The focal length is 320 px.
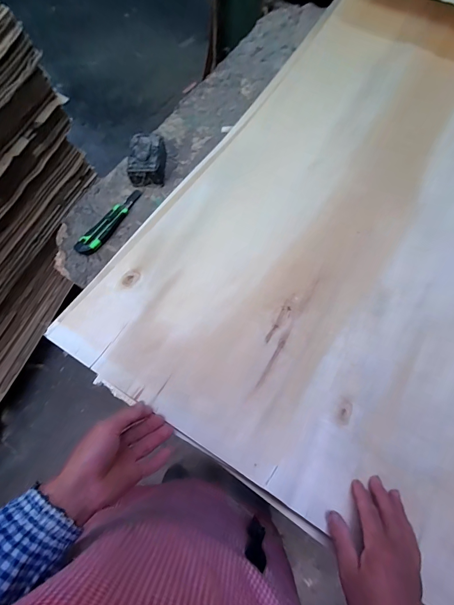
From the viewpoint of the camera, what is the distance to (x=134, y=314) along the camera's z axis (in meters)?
0.53

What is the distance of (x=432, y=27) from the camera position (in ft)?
2.55

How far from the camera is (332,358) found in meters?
0.52

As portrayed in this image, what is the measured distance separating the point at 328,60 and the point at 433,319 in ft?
2.18

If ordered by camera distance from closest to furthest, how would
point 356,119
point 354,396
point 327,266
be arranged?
point 354,396 < point 327,266 < point 356,119

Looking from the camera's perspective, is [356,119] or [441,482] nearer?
[441,482]

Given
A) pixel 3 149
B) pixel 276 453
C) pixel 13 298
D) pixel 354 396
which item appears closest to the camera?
pixel 276 453

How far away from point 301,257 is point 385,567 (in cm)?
44.7

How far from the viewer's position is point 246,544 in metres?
0.44

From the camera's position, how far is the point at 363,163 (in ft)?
2.20

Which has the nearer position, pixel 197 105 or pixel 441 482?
pixel 441 482

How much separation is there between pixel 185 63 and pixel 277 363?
8.036 ft

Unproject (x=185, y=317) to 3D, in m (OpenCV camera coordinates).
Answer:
(-0.069, 0.026, 0.537)

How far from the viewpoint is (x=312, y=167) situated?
26.54 inches

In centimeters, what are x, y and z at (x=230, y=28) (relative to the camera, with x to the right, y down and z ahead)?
(1.2, -95.5, 112.6)

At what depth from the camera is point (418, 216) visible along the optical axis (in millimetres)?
624

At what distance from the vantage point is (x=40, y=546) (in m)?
0.31

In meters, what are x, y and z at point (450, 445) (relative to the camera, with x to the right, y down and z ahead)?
(0.326, 0.209, 0.473)

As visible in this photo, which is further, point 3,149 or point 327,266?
point 3,149

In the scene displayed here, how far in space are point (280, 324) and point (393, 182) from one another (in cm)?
39.3

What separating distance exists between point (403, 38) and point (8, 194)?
1115mm

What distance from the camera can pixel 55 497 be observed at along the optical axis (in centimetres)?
33.1

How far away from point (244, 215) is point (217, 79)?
52.2cm
